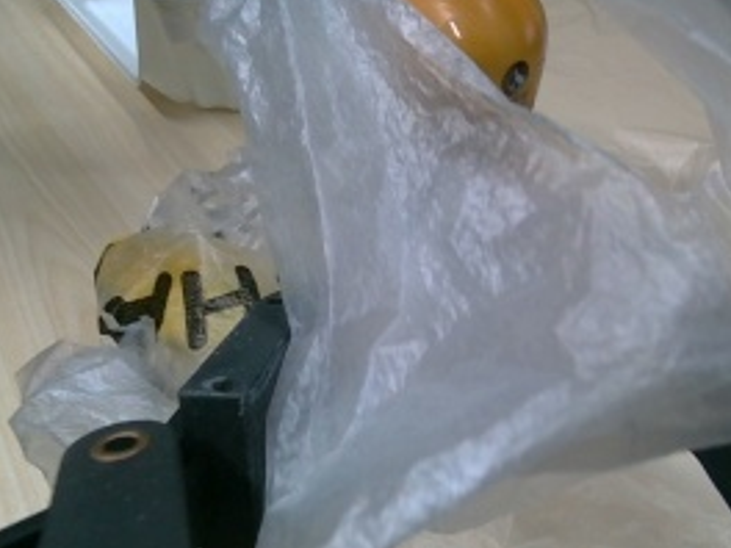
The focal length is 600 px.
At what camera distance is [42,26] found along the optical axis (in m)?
0.524

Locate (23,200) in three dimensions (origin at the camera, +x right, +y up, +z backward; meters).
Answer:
(-0.185, 0.040, -0.355)

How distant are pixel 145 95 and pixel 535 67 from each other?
1.043 ft

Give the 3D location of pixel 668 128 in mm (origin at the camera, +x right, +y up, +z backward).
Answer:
(187, 90, -352)

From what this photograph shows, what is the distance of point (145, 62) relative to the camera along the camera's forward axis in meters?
0.379

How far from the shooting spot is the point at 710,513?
18.9 centimetres

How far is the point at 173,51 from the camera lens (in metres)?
0.364

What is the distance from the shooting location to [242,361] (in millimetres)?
87

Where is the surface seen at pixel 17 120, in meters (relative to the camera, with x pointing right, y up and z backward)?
(-0.222, 0.099, -0.419)

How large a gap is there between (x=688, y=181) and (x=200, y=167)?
27.6cm

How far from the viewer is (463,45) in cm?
17.2

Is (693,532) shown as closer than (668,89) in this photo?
Yes

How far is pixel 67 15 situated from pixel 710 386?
1.942 feet

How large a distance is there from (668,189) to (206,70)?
27.8 centimetres

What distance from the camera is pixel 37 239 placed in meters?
0.330

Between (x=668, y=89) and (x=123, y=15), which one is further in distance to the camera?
(x=123, y=15)

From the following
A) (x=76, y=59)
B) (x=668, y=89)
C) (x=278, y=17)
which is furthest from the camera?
(x=76, y=59)

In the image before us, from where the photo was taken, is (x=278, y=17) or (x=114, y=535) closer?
(x=114, y=535)

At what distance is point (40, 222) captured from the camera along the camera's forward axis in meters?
0.340

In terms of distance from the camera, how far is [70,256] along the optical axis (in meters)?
0.318

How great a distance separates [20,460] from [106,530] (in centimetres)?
21.0

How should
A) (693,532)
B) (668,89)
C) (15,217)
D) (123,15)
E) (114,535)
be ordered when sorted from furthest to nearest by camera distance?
(123,15), (668,89), (15,217), (693,532), (114,535)
